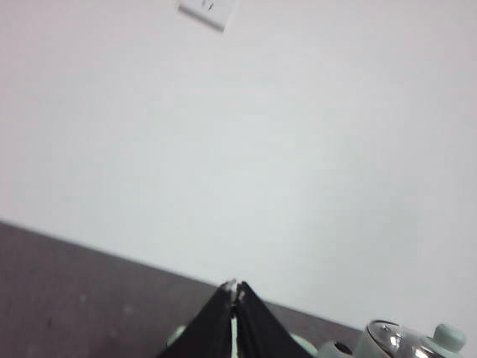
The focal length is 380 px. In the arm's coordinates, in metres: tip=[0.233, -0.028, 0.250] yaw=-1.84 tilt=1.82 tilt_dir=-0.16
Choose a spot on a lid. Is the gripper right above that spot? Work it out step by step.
Lid: at (426, 351)
Where the gripper would land: below the image
Offset right in the image ≈ 0.258 m
Offset up in the image ≈ 0.293 m
Image right, in the arm's axes = (cos(yaw), sin(yaw)) = (cos(-1.84), sin(-1.84)) = (-0.266, -0.964)
Image up, in the arm's axes = (-sin(yaw), cos(yaw)) = (0.964, -0.266)
Move = offset right × image right + offset up × image up = 0.258 × (-0.266, -0.964) + 0.293 × (0.964, -0.266) = (0.214, -0.327) m
Target = tip + move = (0.233, -0.028) + (0.214, -0.327) = (0.447, -0.355) m
Length of the move = √(0.214² + (-0.327)²) = 0.391 m
Lined up (within 0.02 m)? 0.391 ≥ 0.02, so no
